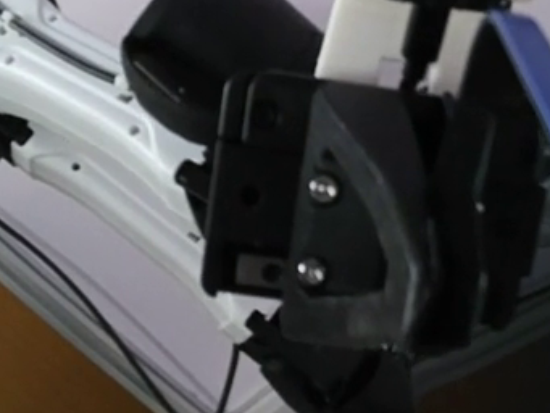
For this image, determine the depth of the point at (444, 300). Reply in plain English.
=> From the viewpoint of this photo, the point at (444, 300) is 0.142 m away.
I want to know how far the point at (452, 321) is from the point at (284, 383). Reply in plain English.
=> The straight-line distance between the point at (452, 321) and the point at (284, 383) is 0.390 m.
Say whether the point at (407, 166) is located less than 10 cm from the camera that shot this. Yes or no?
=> no
